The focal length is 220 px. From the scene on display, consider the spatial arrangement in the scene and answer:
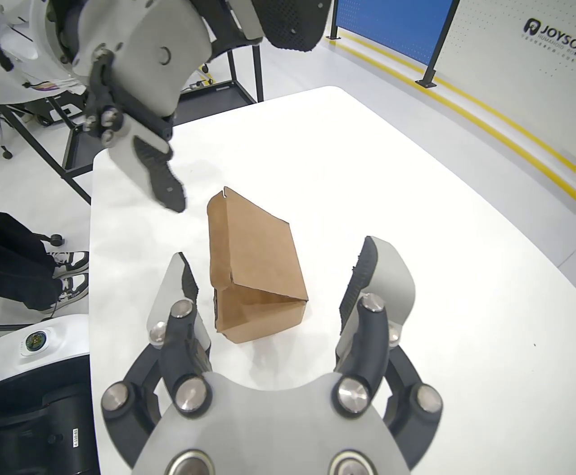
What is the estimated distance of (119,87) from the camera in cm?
11.1

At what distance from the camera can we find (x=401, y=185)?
0.36 m

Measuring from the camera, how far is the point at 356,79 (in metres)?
1.85

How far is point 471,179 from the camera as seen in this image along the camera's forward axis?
3.885 ft

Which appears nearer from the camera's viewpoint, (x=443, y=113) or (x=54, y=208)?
(x=54, y=208)

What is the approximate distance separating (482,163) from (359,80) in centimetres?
124.0

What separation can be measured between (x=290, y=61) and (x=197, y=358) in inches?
106.65

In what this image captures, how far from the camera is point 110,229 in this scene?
1.109 feet

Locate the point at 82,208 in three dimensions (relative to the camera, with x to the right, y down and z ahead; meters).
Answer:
(-1.003, -0.139, 1.106)

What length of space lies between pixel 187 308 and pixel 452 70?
8.141ft

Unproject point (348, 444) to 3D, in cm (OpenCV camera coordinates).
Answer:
(1.7, 4.7, 4.7)

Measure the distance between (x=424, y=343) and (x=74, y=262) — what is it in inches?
46.13

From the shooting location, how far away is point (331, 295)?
0.27 m

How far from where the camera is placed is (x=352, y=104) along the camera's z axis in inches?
20.06

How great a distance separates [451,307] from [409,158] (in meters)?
0.28

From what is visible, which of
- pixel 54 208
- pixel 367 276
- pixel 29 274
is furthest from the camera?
pixel 54 208

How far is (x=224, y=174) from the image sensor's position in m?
0.39

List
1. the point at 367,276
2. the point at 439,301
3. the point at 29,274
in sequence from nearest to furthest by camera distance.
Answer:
the point at 367,276 < the point at 439,301 < the point at 29,274

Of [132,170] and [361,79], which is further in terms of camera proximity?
[361,79]

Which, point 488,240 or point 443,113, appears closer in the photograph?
point 488,240

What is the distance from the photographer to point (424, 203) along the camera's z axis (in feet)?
1.10

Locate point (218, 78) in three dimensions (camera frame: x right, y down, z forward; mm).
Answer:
(-507, -1382, 1853)

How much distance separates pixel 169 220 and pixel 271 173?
0.18 meters
